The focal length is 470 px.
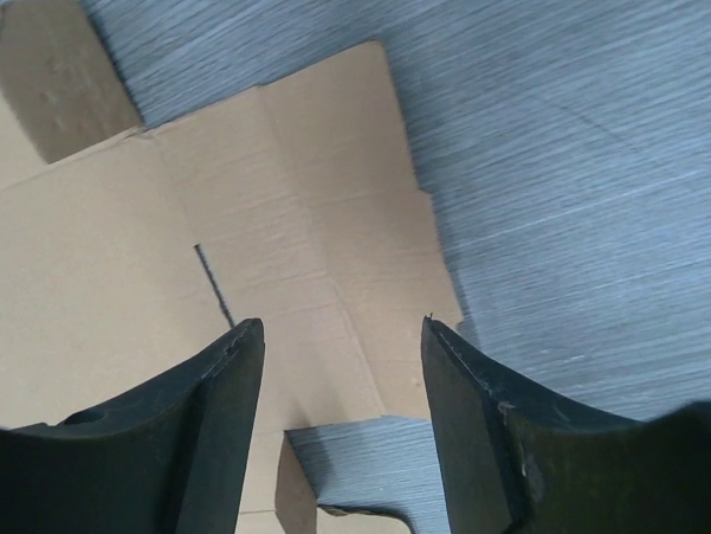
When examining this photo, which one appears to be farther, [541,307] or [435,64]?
[541,307]

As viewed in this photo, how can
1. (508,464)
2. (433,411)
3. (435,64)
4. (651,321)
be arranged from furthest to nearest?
(651,321)
(435,64)
(433,411)
(508,464)

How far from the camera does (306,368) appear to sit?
25.5 cm

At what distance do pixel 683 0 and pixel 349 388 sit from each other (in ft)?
0.72

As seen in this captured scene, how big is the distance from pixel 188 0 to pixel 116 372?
0.21 metres

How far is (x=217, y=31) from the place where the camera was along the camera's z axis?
0.652ft

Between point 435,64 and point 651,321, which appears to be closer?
point 435,64

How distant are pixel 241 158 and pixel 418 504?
0.729 ft

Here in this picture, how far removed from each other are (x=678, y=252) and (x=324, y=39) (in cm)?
17.4

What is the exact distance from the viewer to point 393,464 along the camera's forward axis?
26.9 cm

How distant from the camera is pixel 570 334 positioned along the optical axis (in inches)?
8.68

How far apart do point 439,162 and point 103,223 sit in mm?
178

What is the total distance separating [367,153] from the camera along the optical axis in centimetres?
20.7

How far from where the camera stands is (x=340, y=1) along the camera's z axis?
18.6cm

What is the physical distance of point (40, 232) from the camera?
10.03 inches

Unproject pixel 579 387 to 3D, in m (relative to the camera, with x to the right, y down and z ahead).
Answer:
(0.110, 0.059, 0.230)

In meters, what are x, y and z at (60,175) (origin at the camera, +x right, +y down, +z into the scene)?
(-0.155, -0.048, 0.239)

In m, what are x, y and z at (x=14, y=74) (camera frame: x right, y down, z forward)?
(-0.124, -0.070, 0.164)

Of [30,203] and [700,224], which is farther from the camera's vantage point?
[30,203]

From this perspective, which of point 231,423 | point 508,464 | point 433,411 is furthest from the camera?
point 433,411

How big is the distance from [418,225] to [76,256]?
7.51 inches

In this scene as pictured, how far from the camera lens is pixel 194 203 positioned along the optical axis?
23.1cm

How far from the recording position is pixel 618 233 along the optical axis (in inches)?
7.88
